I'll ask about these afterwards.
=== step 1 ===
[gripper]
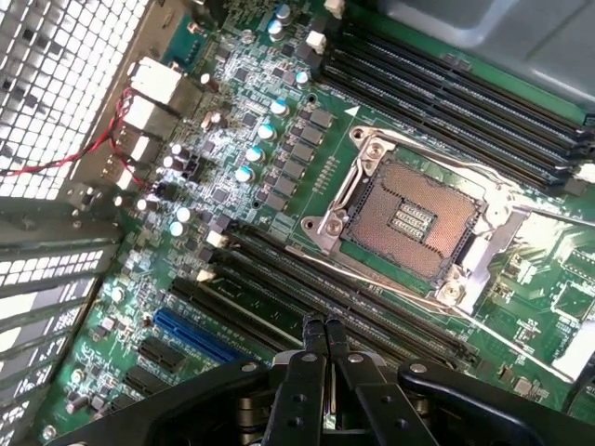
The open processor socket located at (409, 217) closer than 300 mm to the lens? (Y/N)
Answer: Y
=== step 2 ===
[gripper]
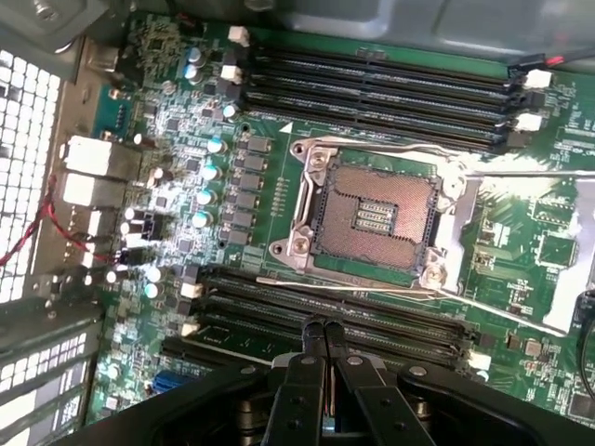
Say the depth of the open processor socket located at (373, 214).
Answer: 193 mm
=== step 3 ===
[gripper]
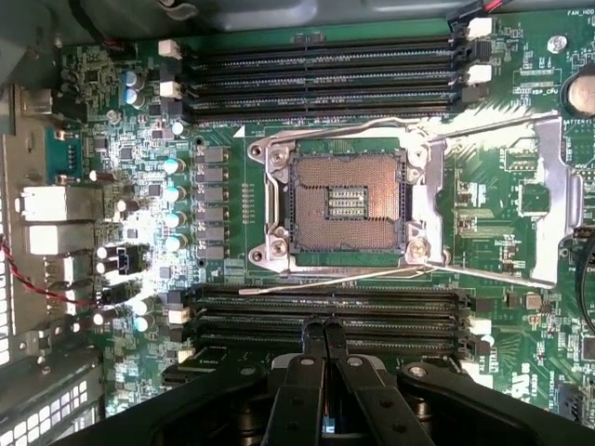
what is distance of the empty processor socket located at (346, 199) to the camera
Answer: 188 mm
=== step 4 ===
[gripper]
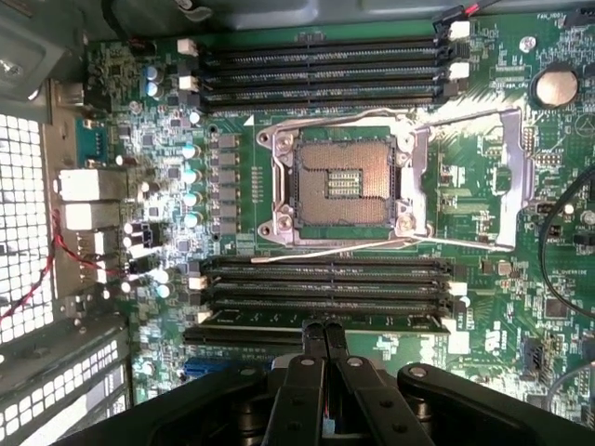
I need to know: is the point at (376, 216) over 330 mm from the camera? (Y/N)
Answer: N
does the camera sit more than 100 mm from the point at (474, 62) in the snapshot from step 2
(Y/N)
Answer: Y
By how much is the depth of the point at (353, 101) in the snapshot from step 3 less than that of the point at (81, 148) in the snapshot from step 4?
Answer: 42 mm
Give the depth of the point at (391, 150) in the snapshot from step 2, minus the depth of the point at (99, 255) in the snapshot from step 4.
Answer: -34 mm
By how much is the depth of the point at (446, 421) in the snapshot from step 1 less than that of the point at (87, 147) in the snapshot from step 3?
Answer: 113 mm
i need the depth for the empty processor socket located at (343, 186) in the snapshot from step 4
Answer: 214 mm
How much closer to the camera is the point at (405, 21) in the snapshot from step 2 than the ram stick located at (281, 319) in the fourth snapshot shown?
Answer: 39 mm
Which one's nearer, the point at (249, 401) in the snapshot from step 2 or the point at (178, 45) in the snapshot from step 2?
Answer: the point at (249, 401) in the snapshot from step 2
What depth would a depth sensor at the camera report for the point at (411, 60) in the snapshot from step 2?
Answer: 189 mm
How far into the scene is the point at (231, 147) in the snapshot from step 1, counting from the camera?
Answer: 209 mm
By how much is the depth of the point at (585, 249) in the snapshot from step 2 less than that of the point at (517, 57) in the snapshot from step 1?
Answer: 49 mm
